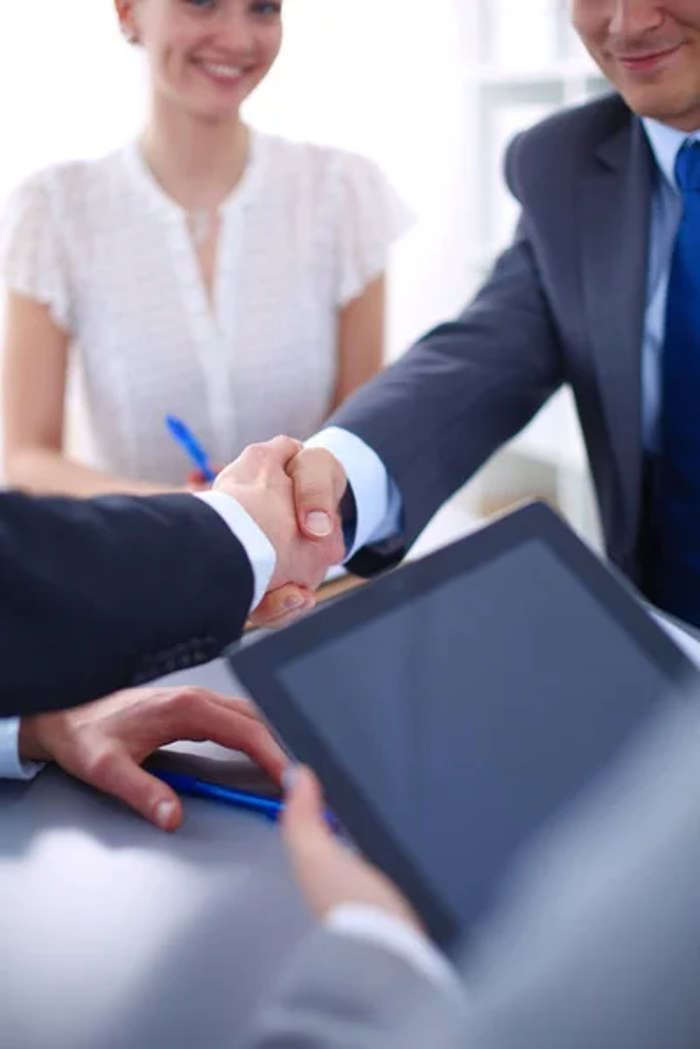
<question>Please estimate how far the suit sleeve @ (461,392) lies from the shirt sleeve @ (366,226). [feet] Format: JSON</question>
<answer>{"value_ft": 1.6}</answer>
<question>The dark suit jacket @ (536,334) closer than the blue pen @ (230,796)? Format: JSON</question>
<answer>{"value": false}</answer>
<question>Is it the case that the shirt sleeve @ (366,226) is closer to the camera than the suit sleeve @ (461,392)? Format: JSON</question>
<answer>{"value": false}</answer>
